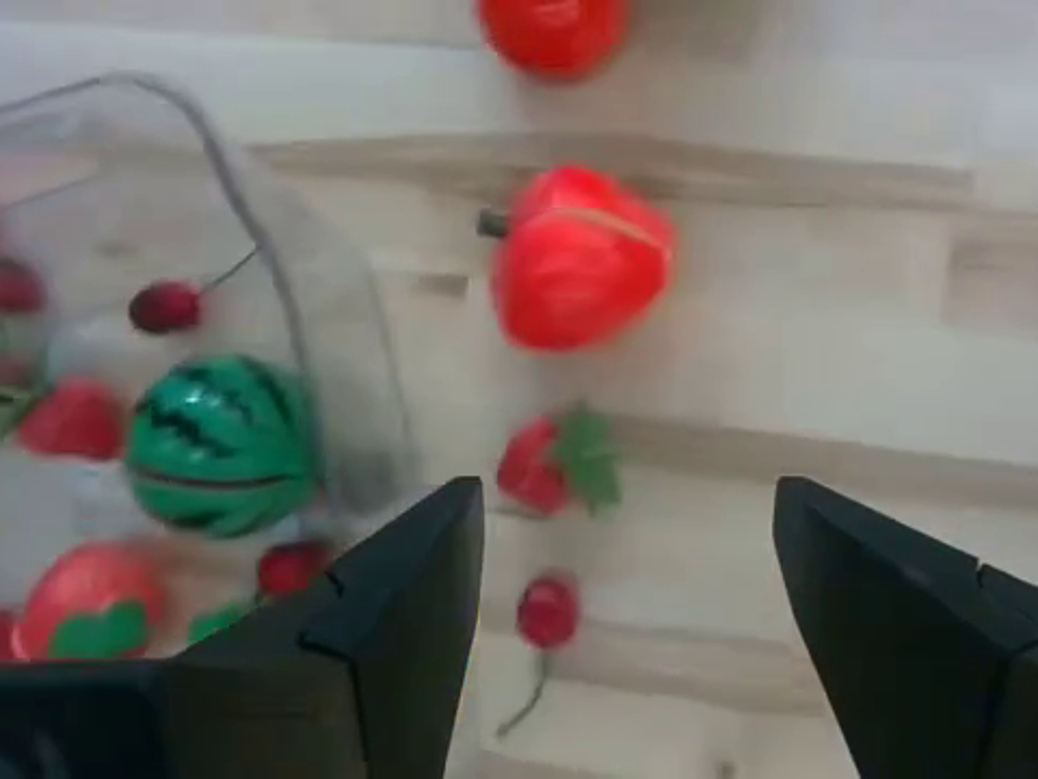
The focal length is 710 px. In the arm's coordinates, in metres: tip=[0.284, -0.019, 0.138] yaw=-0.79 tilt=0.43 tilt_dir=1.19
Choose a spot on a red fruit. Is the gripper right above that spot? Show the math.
Red fruit: pixel (72, 425)
Going straight down, the gripper lands at: (683, 452)
Gap right in the image ≈ -0.225 m
Gap up in the image ≈ 0.007 m
Image right, in the arm's axes = (cos(yaw), sin(yaw)) = (cos(-0.79), sin(-0.79)) = (0.704, -0.710)
Image up, in the arm's axes = (-sin(yaw), cos(yaw)) = (0.710, 0.704)
Move = gap right × image right + gap up × image up = -0.225 × (0.704, -0.710) + 0.007 × (0.710, 0.704) = (-0.153, 0.165) m
New position = tip + move = (0.284, -0.019) + (-0.153, 0.165) = (0.131, 0.146) m
Distance to move = √((-0.153)² + 0.165²) = 0.225 m
Lined up (within 0.02 m)? 0.225 ≥ 0.02, so no
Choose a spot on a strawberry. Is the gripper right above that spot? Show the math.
Strawberry: pixel (556, 457)
Going straight down, the gripper lands at: (683, 452)
Gap right in the image ≈ -0.042 m
Gap up in the image ≈ -0.001 m
Image right, in the arm's axes = (cos(yaw), sin(yaw)) = (cos(-0.79), sin(-0.79)) = (0.704, -0.710)
Image up, in the arm's axes = (-sin(yaw), cos(yaw)) = (0.710, 0.704)
Move = gap right × image right + gap up × image up = -0.042 × (0.704, -0.710) + (-0.001) × (0.710, 0.704) = (-0.030, 0.029) m
New position = tip + move = (0.284, -0.019) + (-0.030, 0.029) = (0.254, 0.010) m
Distance to move = √((-0.030)² + 0.029²) = 0.042 m
Lined up (within 0.02 m)? 0.042 ≥ 0.02, so no
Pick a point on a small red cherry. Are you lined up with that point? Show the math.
Small red cherry: pixel (163, 310)
Going straight down, the gripper lands at: (683, 452)
Gap right in the image ≈ -0.196 m
Gap up in the image ≈ 0.052 m
Image right, in the arm's axes = (cos(yaw), sin(yaw)) = (cos(-0.79), sin(-0.79)) = (0.704, -0.710)
Image up, in the arm's axes = (-sin(yaw), cos(yaw)) = (0.710, 0.704)
Move = gap right × image right + gap up × image up = -0.196 × (0.704, -0.710) + 0.052 × (0.710, 0.704) = (-0.101, 0.176) m
New position = tip + move = (0.284, -0.019) + (-0.101, 0.176) = (0.183, 0.157) m
Distance to move = √((-0.101)² + 0.176²) = 0.203 m
Lined up (within 0.02 m)? 0.203 ≥ 0.02, so no
